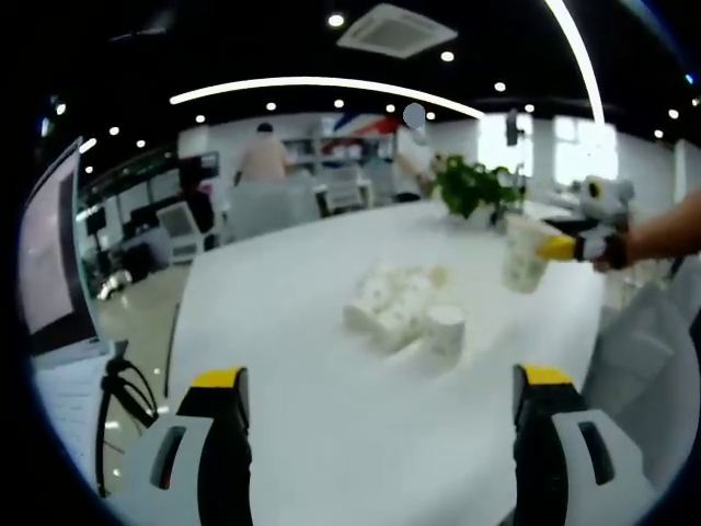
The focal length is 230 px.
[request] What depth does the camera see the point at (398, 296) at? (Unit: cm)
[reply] 38.3cm
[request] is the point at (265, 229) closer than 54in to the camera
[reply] yep
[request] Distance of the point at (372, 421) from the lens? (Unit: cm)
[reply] 23.9cm
